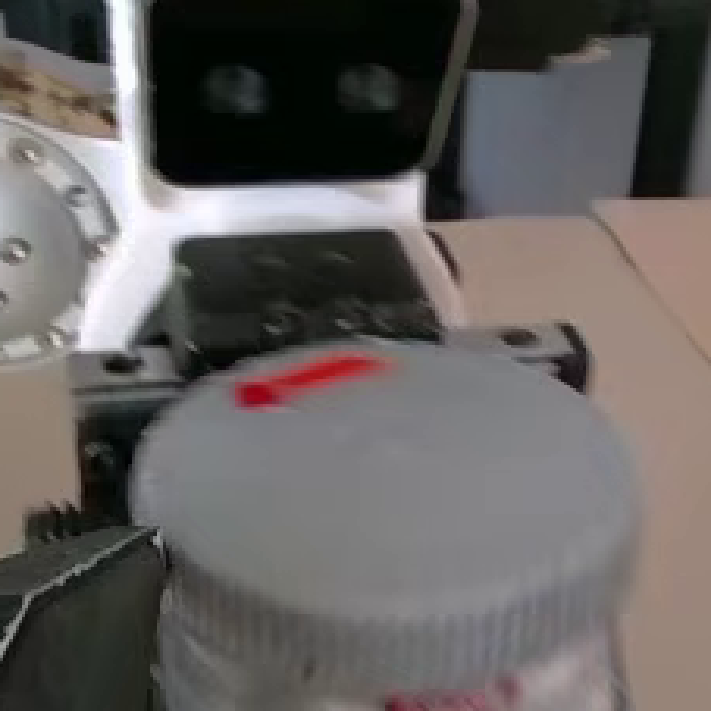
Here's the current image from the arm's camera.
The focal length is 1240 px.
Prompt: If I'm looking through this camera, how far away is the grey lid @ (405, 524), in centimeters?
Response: Roughly 10.9 cm from the viewpoint.

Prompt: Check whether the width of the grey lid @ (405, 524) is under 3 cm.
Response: Nope.

